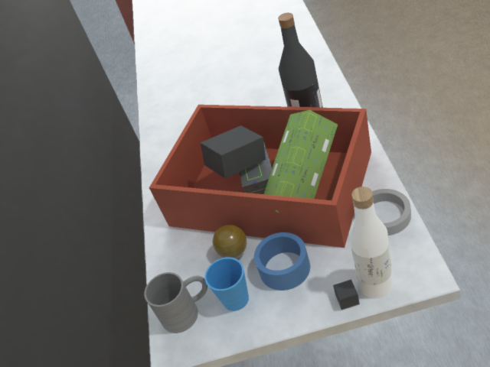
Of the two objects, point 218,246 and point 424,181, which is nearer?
point 218,246

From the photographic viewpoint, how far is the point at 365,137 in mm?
1172

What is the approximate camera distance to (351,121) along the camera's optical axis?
46.45 inches

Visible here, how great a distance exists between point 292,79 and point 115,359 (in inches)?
38.27

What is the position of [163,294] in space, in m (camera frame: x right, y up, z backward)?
(-0.149, -0.203, -1.057)

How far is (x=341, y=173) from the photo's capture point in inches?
41.22

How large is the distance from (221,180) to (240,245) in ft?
0.785

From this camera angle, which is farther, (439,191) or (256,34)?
(439,191)

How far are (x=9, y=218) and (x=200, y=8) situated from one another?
3.214 feet

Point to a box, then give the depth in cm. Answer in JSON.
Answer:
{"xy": [233, 151], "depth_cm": 111.7}

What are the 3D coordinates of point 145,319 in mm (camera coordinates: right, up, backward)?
(-354, -481, -2051)

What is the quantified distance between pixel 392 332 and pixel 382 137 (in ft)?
3.248

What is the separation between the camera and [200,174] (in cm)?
131.7

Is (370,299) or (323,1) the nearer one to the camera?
(370,299)

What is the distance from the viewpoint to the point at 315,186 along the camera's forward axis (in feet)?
3.608

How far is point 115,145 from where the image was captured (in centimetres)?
236.0

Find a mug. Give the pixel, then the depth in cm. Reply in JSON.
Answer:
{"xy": [179, 308], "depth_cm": 99.6}

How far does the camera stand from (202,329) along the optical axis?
102.9 centimetres

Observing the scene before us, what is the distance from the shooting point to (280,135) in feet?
4.195
